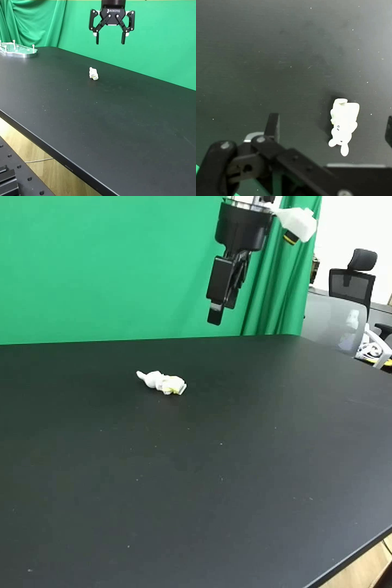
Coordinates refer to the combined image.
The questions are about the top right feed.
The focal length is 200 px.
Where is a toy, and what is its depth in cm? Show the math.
Location: (344, 122)
Edge pixels: (340, 145), (346, 98)
Size in pixels = √((346 − 340)² + (145 − 98)²) = 47 px
Actual size ≈ 8.1 cm
Distance = focal length × actual size / size in pixels = 200 × 8.1 / 47 = 34.5 cm
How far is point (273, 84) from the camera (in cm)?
33.4
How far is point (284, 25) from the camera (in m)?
0.293
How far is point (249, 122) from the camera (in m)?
0.372
